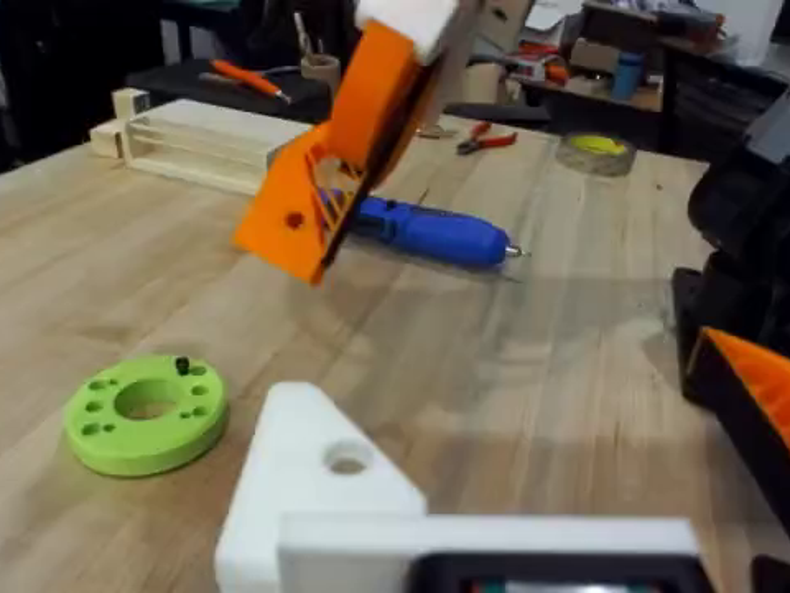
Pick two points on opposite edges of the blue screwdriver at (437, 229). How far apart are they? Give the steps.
Actual size: about 4.6 cm
Edges: (430, 258), (442, 210)
Size in pixels = sqrt((442 - 430)^2 + (258 - 210)^2) = 49 px
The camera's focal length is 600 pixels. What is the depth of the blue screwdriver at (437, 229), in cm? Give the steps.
Distance from the camera = focal length * actual size / size in pixels = 600 * 4.6 / 49 = 56.3 cm
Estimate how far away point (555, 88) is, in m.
1.841
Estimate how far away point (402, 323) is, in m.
0.479
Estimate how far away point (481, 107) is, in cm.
119.2
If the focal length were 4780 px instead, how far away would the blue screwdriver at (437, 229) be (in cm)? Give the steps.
Distance from the camera = focal length * actual size / size in pixels = 4780 * 4.6 / 49 = 448.7 cm
